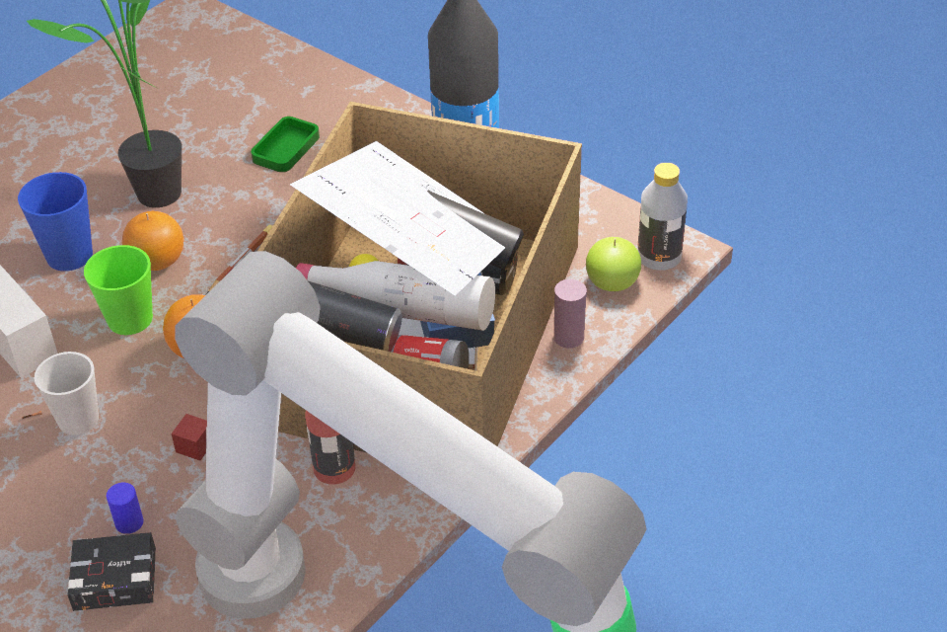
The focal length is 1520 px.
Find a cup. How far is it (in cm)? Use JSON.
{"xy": [121, 287], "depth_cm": 178.7}
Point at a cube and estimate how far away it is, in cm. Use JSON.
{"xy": [190, 436], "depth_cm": 169.3}
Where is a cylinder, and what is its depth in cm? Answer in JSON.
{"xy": [569, 313], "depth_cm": 178.3}
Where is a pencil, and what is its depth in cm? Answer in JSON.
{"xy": [250, 248], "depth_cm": 194.7}
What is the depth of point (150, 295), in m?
1.840
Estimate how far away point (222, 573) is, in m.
1.559
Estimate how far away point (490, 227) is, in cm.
180.0
